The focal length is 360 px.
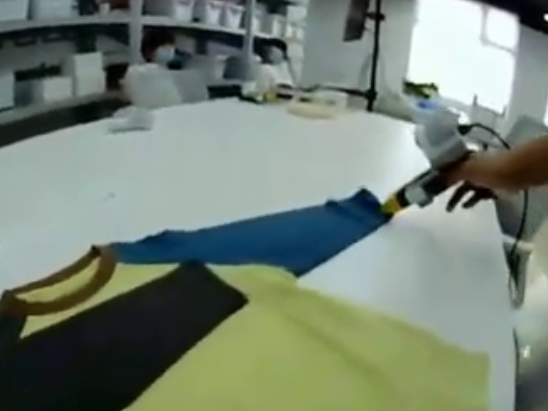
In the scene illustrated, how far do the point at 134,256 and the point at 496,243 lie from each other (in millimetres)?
593

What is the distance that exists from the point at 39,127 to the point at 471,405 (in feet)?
9.497

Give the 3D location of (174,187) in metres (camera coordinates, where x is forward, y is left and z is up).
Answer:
(0.581, 0.164, 0.032)

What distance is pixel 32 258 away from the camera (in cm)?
35.0

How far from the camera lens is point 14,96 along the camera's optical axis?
199.0 centimetres

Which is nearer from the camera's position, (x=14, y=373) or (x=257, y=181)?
(x=14, y=373)

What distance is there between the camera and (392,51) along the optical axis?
523.3 centimetres

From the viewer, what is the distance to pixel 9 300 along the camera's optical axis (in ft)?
0.882

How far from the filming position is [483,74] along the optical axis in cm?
468.0

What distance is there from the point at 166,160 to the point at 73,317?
48.1 cm

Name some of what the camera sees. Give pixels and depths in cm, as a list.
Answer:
- long blue sleeve (258,236): 45.5 cm
- brown collar (61,278): 31.7 cm

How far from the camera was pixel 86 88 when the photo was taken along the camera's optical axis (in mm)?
2121

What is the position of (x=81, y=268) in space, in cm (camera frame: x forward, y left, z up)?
(33.7, 20.3, -6.2)

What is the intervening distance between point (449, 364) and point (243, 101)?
1512mm

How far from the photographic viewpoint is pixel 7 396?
17.8 centimetres

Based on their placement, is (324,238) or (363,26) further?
(363,26)

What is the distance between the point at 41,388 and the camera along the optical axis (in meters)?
0.195

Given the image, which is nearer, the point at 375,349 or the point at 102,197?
the point at 375,349
